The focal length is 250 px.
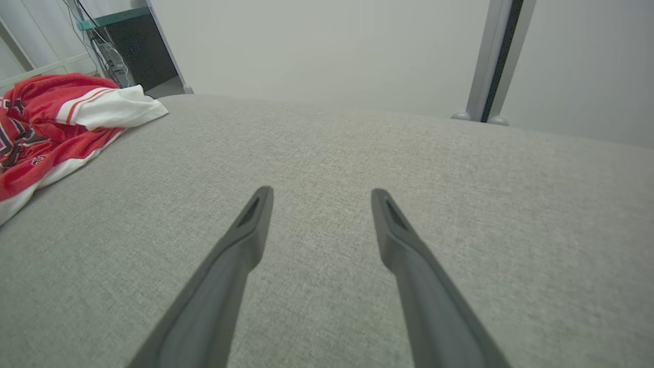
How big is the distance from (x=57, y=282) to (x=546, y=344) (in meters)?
0.287

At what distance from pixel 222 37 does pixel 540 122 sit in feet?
2.763

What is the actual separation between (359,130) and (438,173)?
10.6 centimetres

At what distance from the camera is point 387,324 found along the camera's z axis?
11.8 cm

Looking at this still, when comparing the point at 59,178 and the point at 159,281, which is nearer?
the point at 159,281

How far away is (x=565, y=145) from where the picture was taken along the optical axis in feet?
0.751

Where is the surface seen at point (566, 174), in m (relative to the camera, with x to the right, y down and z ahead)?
(0.188, -0.005, 0.188)

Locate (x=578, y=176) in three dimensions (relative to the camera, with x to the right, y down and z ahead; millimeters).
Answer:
(195, -4, 185)

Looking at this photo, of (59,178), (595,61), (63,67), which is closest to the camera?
(59,178)

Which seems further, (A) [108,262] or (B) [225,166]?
(B) [225,166]

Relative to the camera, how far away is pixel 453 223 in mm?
160

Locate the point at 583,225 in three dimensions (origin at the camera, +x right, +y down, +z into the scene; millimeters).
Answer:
(160, 27, 148)

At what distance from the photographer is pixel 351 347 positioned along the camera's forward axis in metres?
0.113

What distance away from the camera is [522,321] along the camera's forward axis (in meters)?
0.111

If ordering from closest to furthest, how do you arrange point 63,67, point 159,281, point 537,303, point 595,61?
point 537,303 → point 159,281 → point 595,61 → point 63,67

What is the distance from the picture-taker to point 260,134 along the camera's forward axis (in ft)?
0.954

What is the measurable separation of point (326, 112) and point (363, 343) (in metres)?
0.292

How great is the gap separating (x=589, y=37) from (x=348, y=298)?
1.806 feet

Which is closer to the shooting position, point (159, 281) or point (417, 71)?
point (159, 281)

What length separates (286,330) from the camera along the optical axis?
12.2 cm

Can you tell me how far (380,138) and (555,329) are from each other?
0.195m

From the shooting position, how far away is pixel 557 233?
5.70 inches

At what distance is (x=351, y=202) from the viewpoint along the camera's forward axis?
18.4cm
